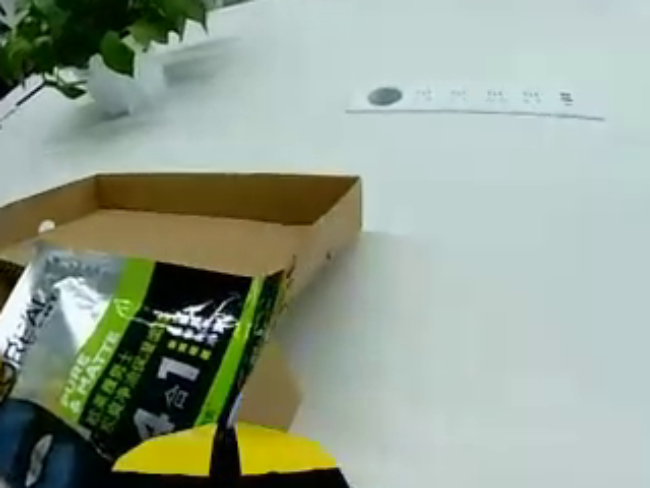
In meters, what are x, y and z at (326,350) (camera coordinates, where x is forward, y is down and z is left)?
(0.277, 0.070, -0.002)

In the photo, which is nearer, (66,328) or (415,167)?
(66,328)

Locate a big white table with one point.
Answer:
[547,269]

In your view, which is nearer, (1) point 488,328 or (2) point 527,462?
(2) point 527,462

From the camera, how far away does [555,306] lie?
256 millimetres

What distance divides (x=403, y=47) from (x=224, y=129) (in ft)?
0.92

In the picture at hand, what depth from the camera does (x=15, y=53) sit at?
49.0 cm

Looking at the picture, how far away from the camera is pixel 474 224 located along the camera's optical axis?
0.32 metres

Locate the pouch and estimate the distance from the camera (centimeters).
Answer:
[133,358], 14.4 centimeters

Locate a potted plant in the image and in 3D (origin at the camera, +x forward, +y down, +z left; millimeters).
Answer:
(104, 13), at (505, -347, 307)

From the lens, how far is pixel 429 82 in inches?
18.78

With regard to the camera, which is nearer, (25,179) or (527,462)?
(527,462)

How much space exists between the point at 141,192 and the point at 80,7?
0.33 m

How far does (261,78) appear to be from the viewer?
1.972ft

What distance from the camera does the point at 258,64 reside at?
25.36 inches

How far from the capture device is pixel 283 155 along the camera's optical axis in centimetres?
44.2

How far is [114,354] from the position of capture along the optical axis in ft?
0.48

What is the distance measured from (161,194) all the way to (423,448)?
0.31m

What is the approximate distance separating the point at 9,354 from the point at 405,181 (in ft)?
1.06

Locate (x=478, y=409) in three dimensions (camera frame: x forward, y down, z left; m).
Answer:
(0.226, 0.094, -0.093)
